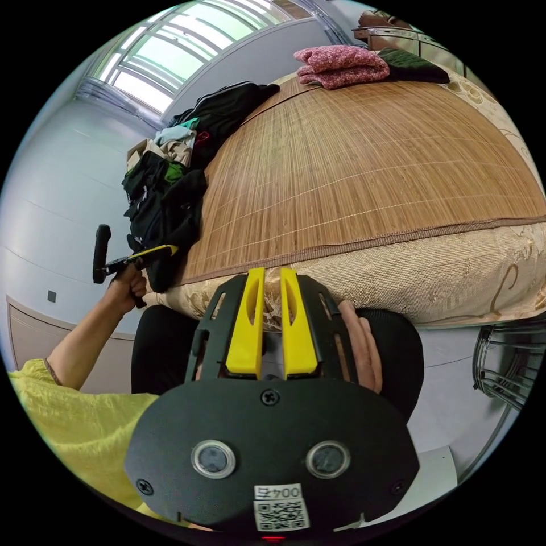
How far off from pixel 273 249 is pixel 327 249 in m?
0.11

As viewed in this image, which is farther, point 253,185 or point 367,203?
point 253,185

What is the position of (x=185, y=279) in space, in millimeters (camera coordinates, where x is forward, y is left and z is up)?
(492, 288, -11)

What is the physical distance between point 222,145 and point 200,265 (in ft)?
2.73

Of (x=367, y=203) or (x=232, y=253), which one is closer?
(x=367, y=203)

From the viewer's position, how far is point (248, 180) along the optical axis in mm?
453

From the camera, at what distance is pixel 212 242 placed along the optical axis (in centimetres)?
45.7

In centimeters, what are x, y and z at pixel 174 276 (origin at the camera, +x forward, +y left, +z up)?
(55.9, 37.9, 0.1)

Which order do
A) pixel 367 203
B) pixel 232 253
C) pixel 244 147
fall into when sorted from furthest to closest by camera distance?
1. pixel 244 147
2. pixel 232 253
3. pixel 367 203

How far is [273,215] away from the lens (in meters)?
0.34

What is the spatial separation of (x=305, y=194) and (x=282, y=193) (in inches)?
2.49

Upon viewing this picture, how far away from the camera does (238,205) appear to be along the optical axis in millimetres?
438

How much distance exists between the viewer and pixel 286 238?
1.004ft

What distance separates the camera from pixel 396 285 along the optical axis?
18.6 centimetres

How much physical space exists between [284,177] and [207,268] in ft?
1.07

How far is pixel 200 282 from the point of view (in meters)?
0.43

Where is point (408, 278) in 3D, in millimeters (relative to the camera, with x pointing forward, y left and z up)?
(174, -194, -3)

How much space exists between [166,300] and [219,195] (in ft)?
1.57

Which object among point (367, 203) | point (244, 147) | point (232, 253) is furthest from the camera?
point (244, 147)

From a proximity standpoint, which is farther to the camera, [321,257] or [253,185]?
[253,185]

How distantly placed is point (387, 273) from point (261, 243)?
24.7 cm

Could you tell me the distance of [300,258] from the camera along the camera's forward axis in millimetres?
276

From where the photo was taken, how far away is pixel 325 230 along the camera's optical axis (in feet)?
0.87
